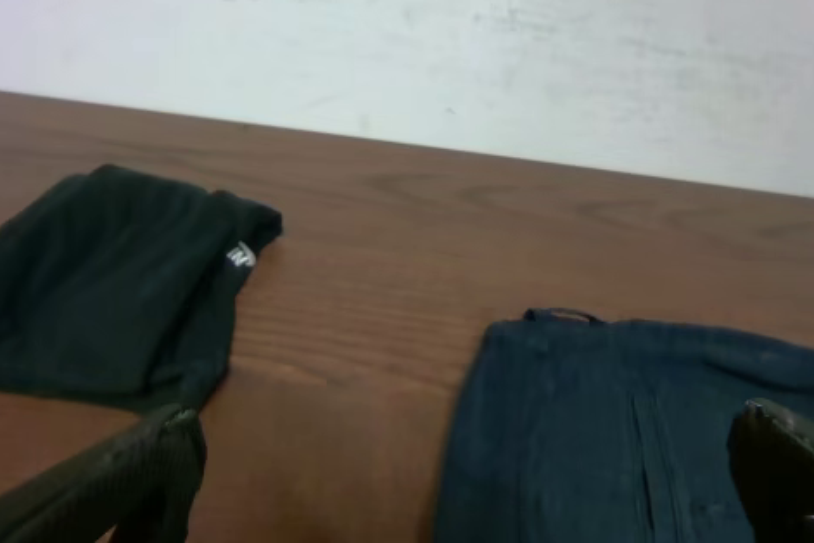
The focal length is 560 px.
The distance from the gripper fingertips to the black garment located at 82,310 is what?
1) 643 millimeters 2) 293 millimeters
2
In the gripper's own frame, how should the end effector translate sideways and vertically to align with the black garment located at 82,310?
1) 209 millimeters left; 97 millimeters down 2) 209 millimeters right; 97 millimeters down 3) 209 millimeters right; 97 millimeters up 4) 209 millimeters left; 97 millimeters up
1
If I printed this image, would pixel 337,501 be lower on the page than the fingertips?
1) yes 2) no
1
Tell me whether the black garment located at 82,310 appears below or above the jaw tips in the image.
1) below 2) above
2
